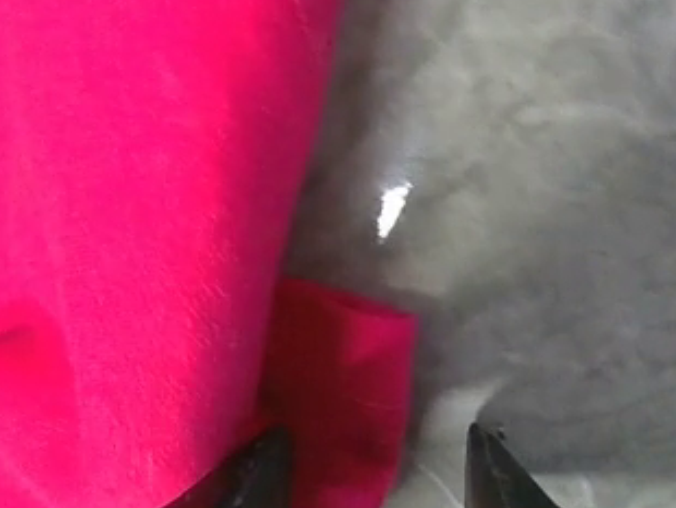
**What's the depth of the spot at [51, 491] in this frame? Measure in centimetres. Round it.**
I'd say 16 cm.

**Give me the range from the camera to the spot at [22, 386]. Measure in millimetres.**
Depth: 161 mm.

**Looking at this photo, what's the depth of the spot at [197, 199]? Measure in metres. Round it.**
I'd say 0.12 m.

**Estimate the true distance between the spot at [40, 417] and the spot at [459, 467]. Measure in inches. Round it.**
3 in or so.

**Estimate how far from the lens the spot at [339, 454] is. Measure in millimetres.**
Around 144 mm.

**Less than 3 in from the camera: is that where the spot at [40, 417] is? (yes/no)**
No

